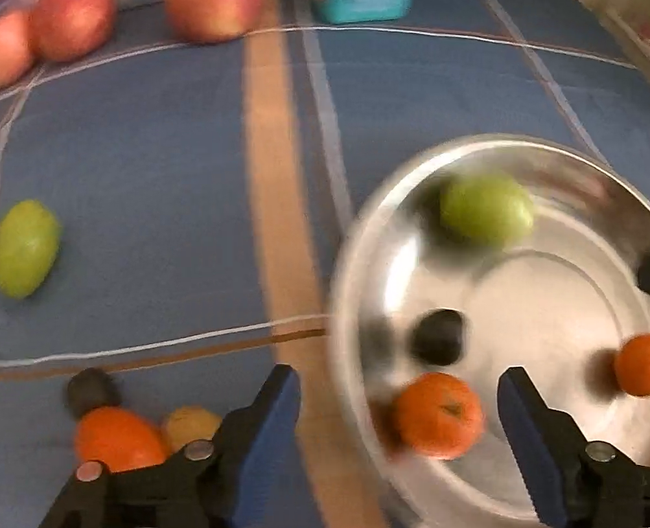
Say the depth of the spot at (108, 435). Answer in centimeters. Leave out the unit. 13.1
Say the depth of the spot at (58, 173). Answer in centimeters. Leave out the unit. 21.4
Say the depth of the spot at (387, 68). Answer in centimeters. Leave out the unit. 26.3
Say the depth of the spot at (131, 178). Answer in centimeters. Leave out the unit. 21.4
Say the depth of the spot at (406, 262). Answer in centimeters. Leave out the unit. 19.7
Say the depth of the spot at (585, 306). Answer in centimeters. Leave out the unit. 20.1
